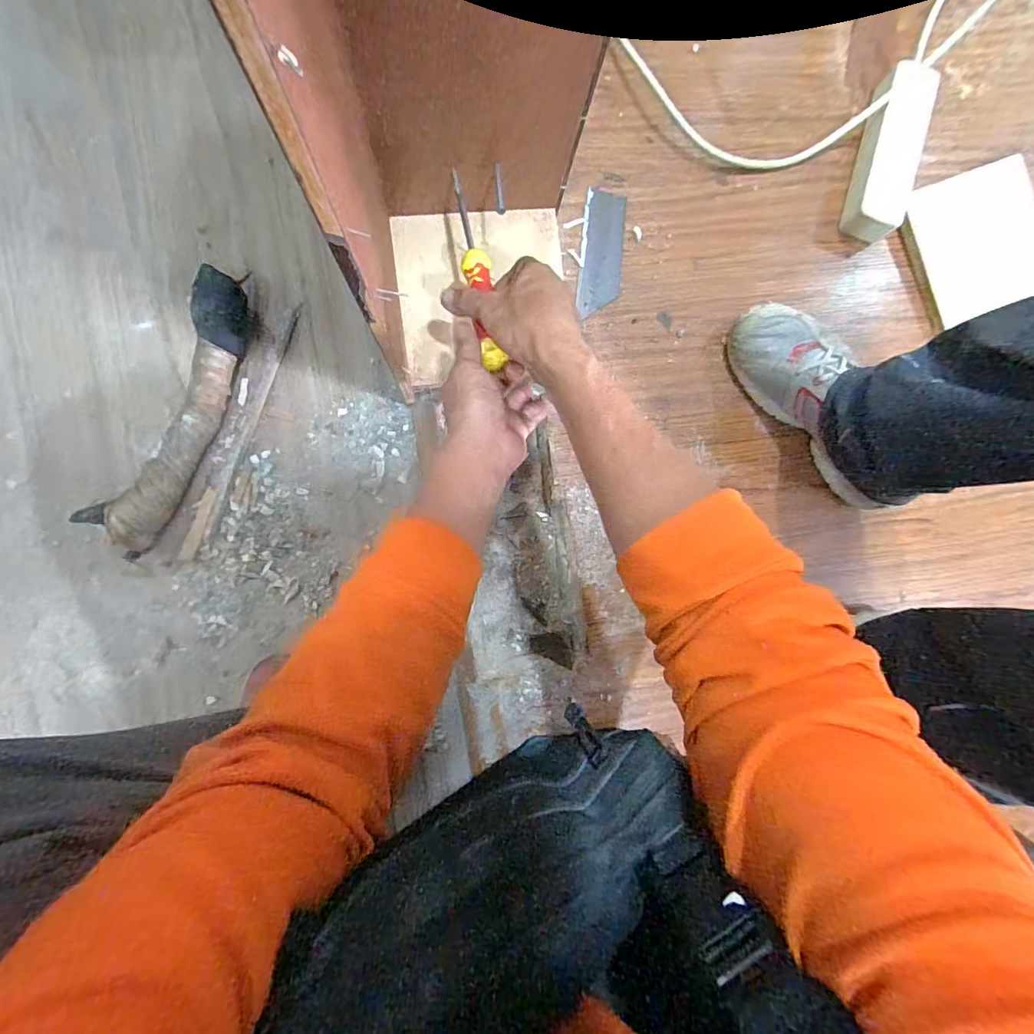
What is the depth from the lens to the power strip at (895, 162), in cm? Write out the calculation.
Opposite edges: (915, 62), (865, 244)
Real size parallel to the image plane ≈ 23.1 cm
Size in pixels = √((915 - 865)² + (244 - 62)²) = 189 px
Focal length ≈ 480 px
Distance = focal length · real size / size in pixels = 480 · 23.1 / 189 = 58.7 cm
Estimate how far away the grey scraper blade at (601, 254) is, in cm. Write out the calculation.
Opposite edges: (597, 189), (583, 320)
Real size parallel to the image plane ≈ 16.1 cm
Size in pixels = √((597 - 583)² + (320 - 189)²) = 132 px
Distance = focal length · real size / size in pixels = 480 · 16.1 / 132 = 58.5 cm
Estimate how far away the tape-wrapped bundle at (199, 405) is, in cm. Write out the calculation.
Opposite edges: (243, 281), (109, 537)
Real size parallel to the image plane ≈ 31.0 cm
Size in pixels = √((243 - 109)² + (537 - 281)²) = 289 px
Distance = focal length · real size / size in pixels = 480 · 31.0 / 289 = 51.5 cm
